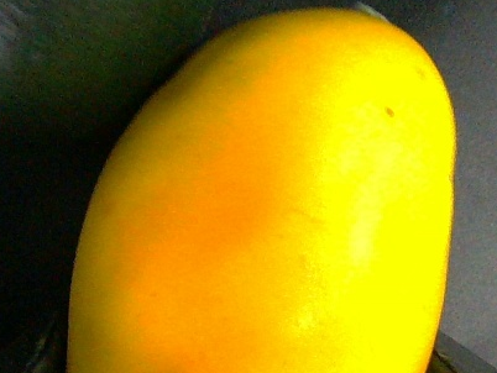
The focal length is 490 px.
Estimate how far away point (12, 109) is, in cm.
8.6
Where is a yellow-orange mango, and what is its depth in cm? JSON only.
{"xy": [261, 266], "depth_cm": 6.7}
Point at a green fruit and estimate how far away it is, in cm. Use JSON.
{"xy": [45, 19], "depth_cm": 7.9}
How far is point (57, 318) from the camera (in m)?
0.088
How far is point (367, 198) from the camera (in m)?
0.069
